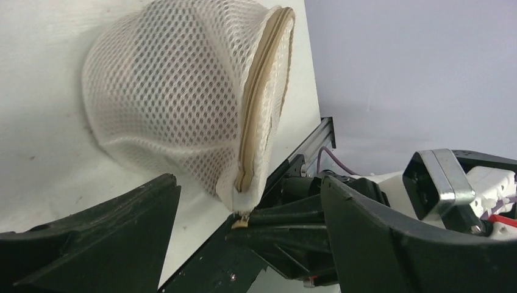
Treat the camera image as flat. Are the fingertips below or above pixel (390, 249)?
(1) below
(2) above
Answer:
(2)
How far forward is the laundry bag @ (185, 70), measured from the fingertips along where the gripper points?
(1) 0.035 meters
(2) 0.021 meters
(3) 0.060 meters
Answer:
(3)
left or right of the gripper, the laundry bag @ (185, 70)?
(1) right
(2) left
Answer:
(2)
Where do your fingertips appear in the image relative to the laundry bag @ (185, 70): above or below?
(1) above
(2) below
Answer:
(2)
